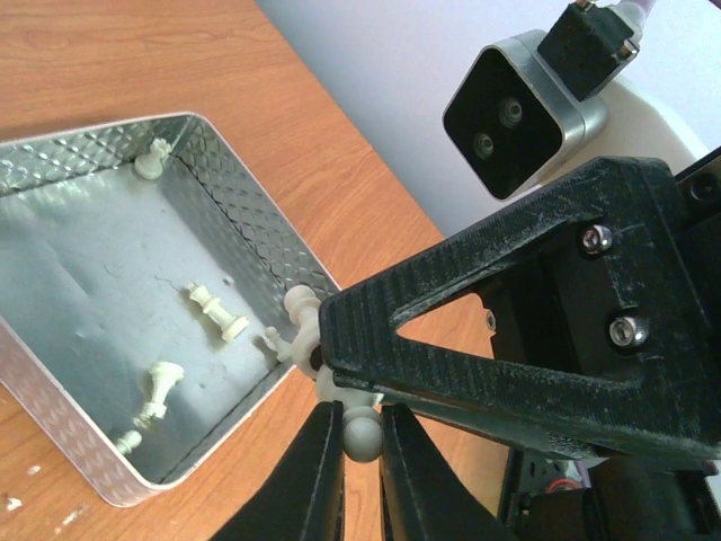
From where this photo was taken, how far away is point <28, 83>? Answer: 27.7 cm
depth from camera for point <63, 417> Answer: 18.0 cm
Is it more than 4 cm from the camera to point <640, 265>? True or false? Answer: True
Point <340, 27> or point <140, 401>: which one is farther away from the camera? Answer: Point <340, 27>
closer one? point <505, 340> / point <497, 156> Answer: Point <505, 340>
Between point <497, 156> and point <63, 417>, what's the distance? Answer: 19.9 cm
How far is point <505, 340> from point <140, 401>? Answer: 19.4 cm
